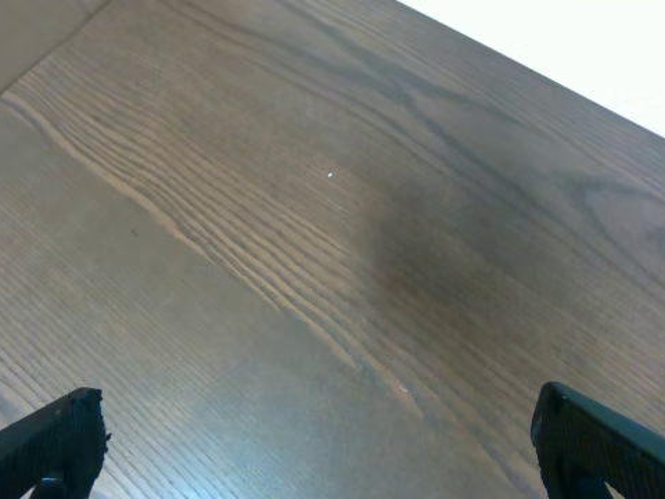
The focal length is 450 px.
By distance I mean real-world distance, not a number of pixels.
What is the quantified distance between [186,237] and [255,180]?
8.3 centimetres

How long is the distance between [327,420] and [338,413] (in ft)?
0.03

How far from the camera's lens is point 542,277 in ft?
1.30

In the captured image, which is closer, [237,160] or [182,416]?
[182,416]

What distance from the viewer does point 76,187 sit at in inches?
16.27

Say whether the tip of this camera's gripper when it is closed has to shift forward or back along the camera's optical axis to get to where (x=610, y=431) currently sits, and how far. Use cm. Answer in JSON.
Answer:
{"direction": "back", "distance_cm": 2.0}

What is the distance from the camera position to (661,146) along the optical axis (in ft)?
1.47

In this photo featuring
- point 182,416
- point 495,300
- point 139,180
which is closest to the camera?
point 182,416

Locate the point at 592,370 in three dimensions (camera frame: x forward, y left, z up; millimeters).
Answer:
(371, -209, -98)

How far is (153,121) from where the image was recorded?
442mm

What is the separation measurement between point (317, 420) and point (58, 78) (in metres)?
0.43

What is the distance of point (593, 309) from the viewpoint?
0.39 metres

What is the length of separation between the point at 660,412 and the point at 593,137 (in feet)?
0.83

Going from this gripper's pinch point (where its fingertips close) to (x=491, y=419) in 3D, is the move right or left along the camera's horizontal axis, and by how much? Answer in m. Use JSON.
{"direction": "right", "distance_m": 0.129}

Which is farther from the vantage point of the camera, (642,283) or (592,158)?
(592,158)

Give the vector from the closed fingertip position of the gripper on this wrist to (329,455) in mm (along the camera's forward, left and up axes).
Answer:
(246, -3, -122)

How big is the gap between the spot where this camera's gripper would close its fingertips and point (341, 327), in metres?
0.28

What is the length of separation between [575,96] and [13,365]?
579 millimetres

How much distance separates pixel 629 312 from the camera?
1.279 ft

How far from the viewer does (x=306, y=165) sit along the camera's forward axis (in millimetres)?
429

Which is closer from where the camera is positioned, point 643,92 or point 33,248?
point 33,248

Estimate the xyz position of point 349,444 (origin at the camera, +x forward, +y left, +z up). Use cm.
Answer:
(34.4, -1.3, -14.9)

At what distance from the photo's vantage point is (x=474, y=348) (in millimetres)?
374

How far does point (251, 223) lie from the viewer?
1.332 ft

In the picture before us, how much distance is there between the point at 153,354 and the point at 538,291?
12.94 inches

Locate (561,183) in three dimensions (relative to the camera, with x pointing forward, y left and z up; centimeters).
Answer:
(43.2, -21.4, 6.2)

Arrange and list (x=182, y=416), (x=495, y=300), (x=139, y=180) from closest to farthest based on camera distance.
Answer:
1. (x=182, y=416)
2. (x=495, y=300)
3. (x=139, y=180)
